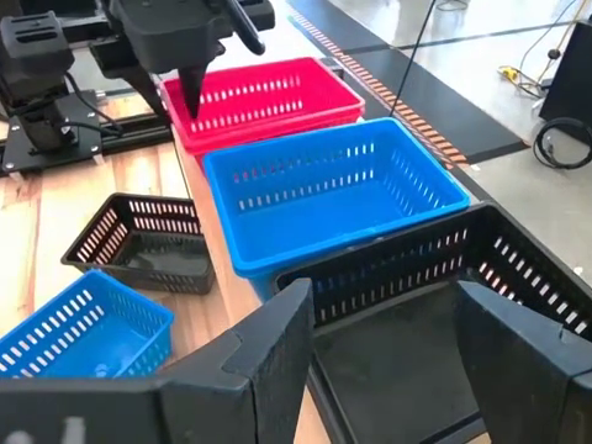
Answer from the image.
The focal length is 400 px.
Query: Take the blue basket at pixel (321, 189) as the reference point: in the frame, is the red basket at pixel (276, 99) up or down from it?
Result: up
Query: What lateral direction in this image must the blue basket at pixel (321, 189) travel to become aligned with the gripper?
Result: right
Query: Which horizontal direction, as seen in the wrist camera image, should the red basket at pixel (276, 99) be moved so it's aligned with the gripper?
Result: right
